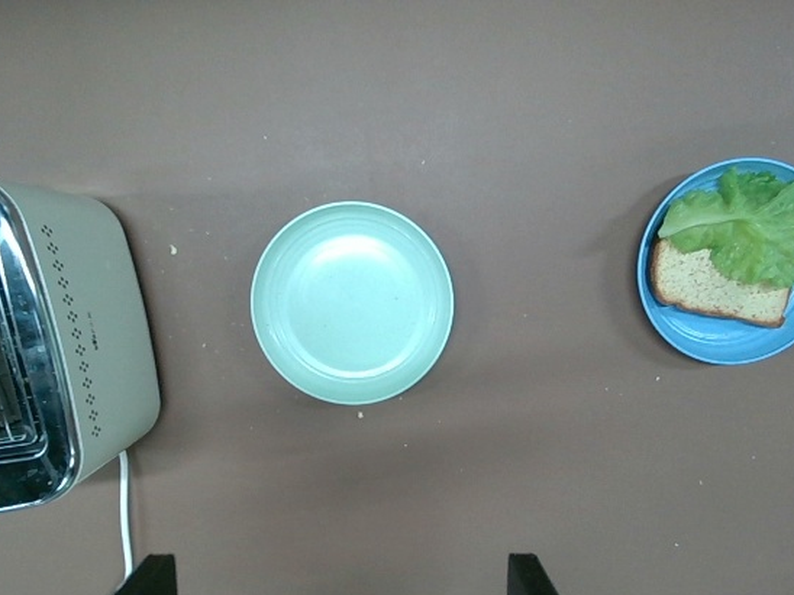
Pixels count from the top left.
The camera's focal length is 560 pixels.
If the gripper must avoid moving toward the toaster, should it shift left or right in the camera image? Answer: Right
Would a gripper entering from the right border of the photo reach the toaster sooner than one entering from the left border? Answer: No
